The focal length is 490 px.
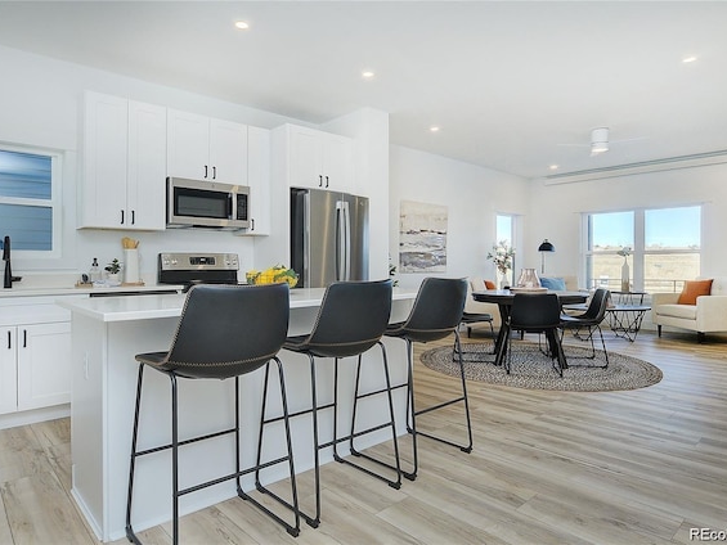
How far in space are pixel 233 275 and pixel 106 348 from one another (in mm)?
2983

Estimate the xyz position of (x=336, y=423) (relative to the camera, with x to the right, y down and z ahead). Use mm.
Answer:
(-145, 808, 2611)

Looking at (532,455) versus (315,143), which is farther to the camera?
(315,143)

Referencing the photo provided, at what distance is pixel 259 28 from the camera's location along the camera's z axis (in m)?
3.35

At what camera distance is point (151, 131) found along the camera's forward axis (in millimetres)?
4020

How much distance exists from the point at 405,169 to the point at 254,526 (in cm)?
557

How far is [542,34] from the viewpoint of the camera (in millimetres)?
3421

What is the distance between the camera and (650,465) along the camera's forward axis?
2.53 m

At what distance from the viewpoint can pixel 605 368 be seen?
16.0ft

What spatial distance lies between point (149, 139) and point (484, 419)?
3.39 m

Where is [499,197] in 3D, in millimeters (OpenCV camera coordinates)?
(2370, -1309, 8502)

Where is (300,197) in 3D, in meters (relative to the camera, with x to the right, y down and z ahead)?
(-0.60, -0.71, 4.61)

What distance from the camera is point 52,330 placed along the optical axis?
3.33 metres

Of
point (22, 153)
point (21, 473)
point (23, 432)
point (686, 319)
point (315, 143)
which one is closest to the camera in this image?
point (21, 473)

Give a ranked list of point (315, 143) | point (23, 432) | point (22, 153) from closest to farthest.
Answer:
point (23, 432), point (22, 153), point (315, 143)

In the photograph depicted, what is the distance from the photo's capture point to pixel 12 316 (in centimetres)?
317

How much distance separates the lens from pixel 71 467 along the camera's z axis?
2508 millimetres

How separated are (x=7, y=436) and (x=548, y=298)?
4.35 m

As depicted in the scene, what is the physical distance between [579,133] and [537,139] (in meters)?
0.51

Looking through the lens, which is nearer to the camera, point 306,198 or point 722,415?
point 722,415

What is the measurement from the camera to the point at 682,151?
6.96 metres

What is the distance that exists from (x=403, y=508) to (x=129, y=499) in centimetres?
110

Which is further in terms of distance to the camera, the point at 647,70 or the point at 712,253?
the point at 712,253
